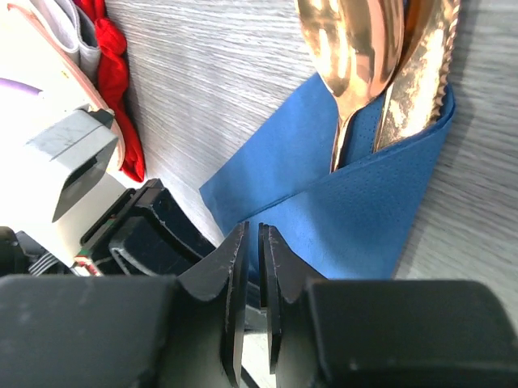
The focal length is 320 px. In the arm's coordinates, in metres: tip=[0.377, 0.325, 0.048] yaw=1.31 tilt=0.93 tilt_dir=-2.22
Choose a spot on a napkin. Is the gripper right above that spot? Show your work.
Napkin: pixel (346, 218)
Spot straight below the gripper: (298, 210)
Error right in the picture: about 0.029 m
Error up in the picture: about 0.012 m, after correcting for the viewing angle (in raw pixels, the point is below the landing spot)
Picture right, in the arm's axes = (cos(yaw), sin(yaw)) = (cos(1.31), sin(1.31)) = (0.258, 0.966)
Picture up, in the arm's axes = (-sin(yaw), cos(yaw)) = (-0.966, 0.258)
Move = error right * picture right + error up * picture up = 0.029 * (0.258, 0.966) + 0.012 * (-0.966, 0.258) = (-0.004, 0.031) m
New position = tip + move = (0.377, 0.325) + (-0.004, 0.031) = (0.373, 0.356) m
Length of the move = sqrt((-0.004)^2 + 0.031^2) = 0.031 m
Lined up (within 0.02 m)? 0.031 >= 0.02, so no
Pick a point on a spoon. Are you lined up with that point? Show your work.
Spoon: pixel (353, 36)
Spot straight below the gripper: (298, 210)
Error right in the picture: about 0.026 m
Error up in the picture: about 0.085 m
Picture right, in the arm's axes = (cos(yaw), sin(yaw)) = (cos(1.31), sin(1.31)) = (0.258, 0.966)
Picture up, in the arm's axes = (-sin(yaw), cos(yaw)) = (-0.966, 0.258)
Move = error right * picture right + error up * picture up = 0.026 * (0.258, 0.966) + 0.085 * (-0.966, 0.258) = (-0.075, 0.047) m
New position = tip + move = (0.377, 0.325) + (-0.075, 0.047) = (0.302, 0.372) m
Length of the move = sqrt((-0.075)^2 + 0.047^2) = 0.089 m
Lined up (within 0.02 m)? 0.089 >= 0.02, so no
